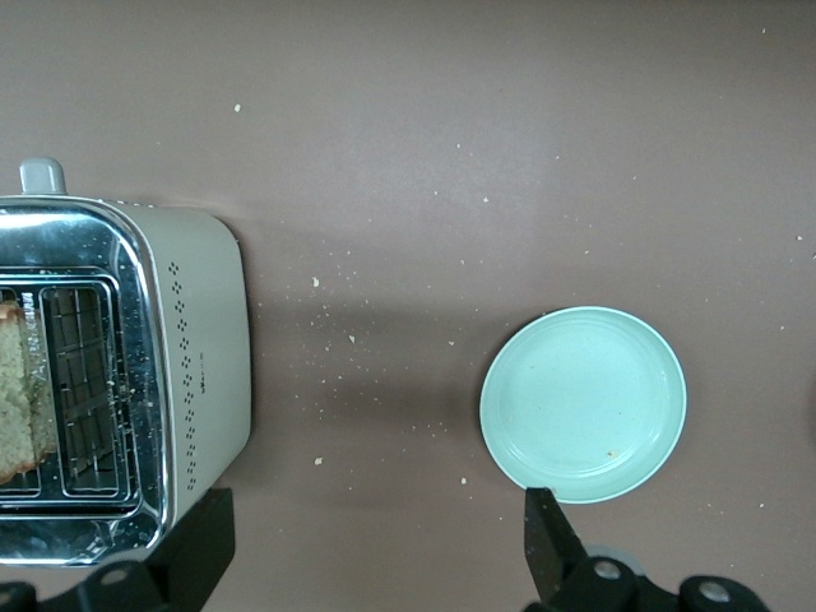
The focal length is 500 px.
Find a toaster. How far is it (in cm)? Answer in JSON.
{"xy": [123, 296], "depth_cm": 30.1}
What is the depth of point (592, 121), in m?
0.46
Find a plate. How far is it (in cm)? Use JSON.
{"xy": [582, 411], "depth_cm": 49.4}
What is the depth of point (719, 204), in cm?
46.6
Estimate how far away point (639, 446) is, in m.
0.50
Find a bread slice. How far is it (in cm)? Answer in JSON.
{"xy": [27, 404], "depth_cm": 31.1}
